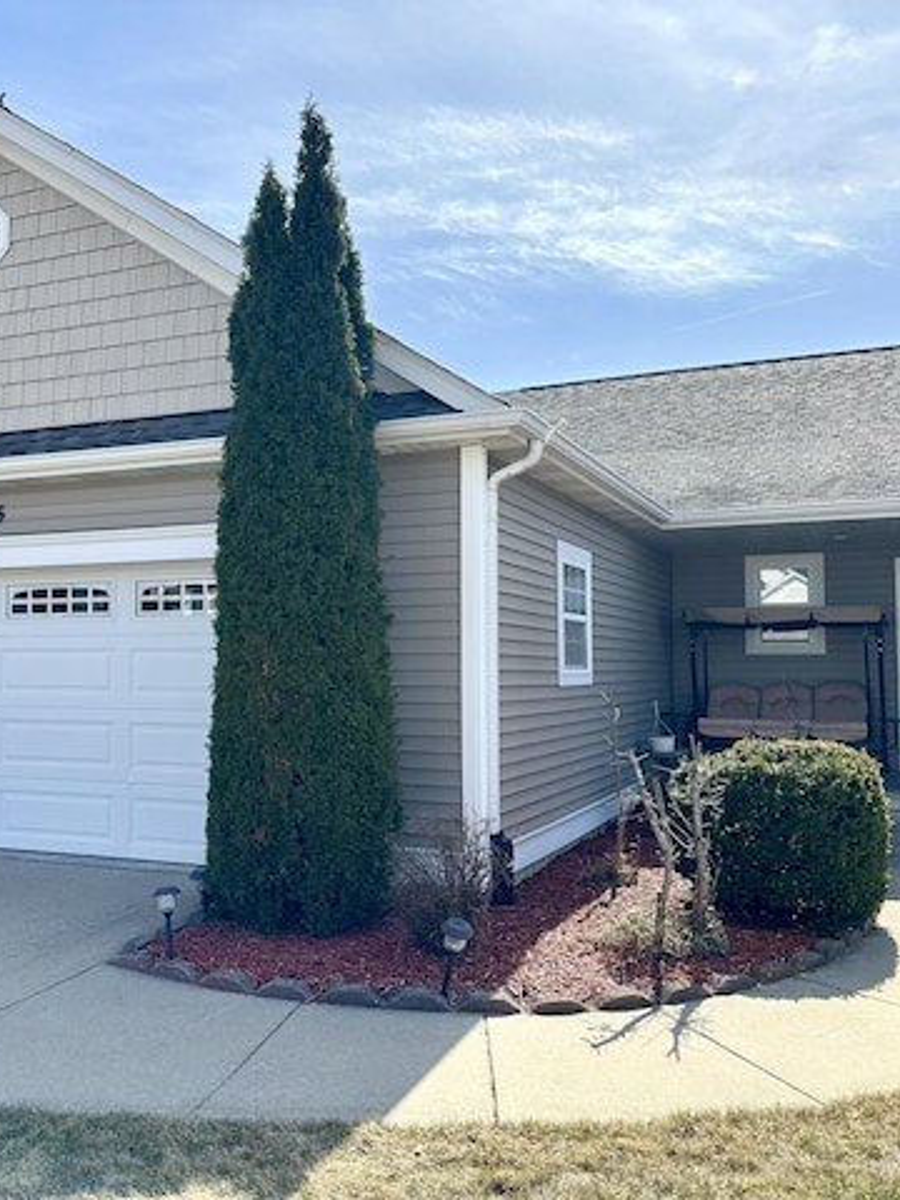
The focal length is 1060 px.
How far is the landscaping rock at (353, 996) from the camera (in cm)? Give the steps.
Edge pixels: (318, 999), (381, 1002)
Real span ≈ 30.0 cm
Span in the image = √((381 − 318)² + (1002 − 999)²) = 63 px
Depth = focal length × real span ÷ span in the image = 1060 × 30.0 ÷ 63 = 504.8 cm
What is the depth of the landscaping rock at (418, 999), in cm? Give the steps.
Edge pixels: (388, 1000), (449, 1004)
Real span ≈ 28.4 cm
Span in the image = √((449 − 388)² + (1004 − 1000)²) = 61 px
Depth = focal length × real span ÷ span in the image = 1060 × 28.4 ÷ 61 = 493.5 cm
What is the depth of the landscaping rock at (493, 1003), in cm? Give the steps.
Edge pixels: (456, 1003), (519, 1003)
Real span ≈ 29.1 cm
Span in the image = 519 − 456 = 63 px
Depth = focal length × real span ÷ span in the image = 1060 × 29.1 ÷ 63 = 489.6 cm
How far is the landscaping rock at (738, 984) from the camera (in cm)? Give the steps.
Edge pixels: (711, 989), (758, 982)
Real span ≈ 23.0 cm
Span in the image = √((758 − 711)² + (989 − 982)²) = 48 px
Depth = focal length × real span ÷ span in the image = 1060 × 23.0 ÷ 48 = 507.9 cm
